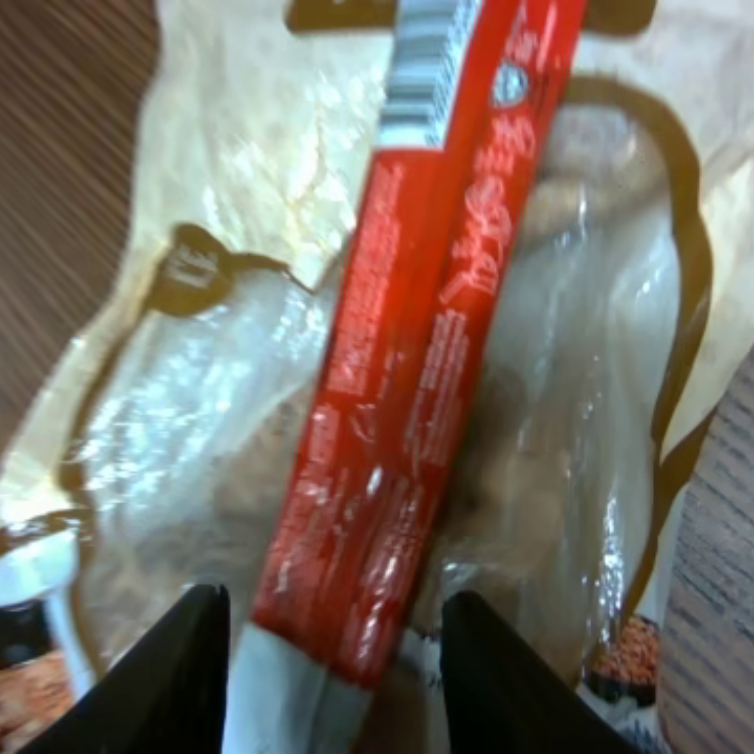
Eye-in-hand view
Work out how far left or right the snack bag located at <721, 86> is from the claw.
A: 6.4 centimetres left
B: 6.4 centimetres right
B
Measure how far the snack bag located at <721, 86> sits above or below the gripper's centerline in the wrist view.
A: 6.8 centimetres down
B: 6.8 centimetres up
B
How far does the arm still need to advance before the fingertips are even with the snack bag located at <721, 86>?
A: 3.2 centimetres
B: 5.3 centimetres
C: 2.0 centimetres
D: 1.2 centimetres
B
